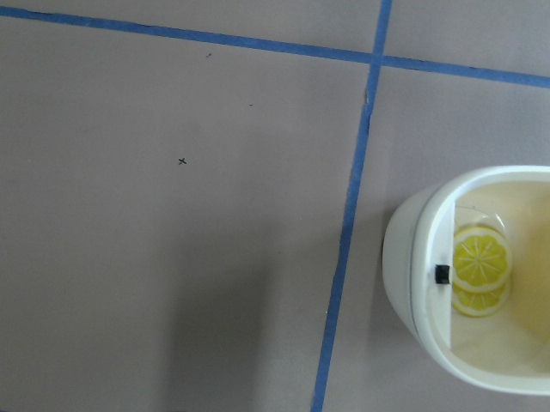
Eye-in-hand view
Depth of the spot at pixel column 113, row 362 from the viewer?
Options: 0.679 meters | 1.199 meters | 0.384 meters
0.384 meters
Give me the depth of the spot at pixel column 391, row 81.
Options: 0.687 meters | 0.377 meters | 1.253 meters
0.377 meters
How far from the camera would you say the spot at pixel column 530, row 229 is?
Options: 0.565 meters | 0.342 meters
0.342 meters
the depth at the spot at pixel column 507, row 356?
Options: 0.330 meters | 0.757 meters | 0.499 meters
0.330 meters
Could you work out the distance between the spot at pixel column 113, row 362 and the spot at pixel column 507, row 356?
Options: 0.049 meters | 0.184 meters | 0.095 meters | 0.356 meters
0.356 meters
Give me the range from the camera to the spot at pixel column 400, row 379.
Options: 0.642 meters | 0.364 meters | 1.134 meters
0.364 meters
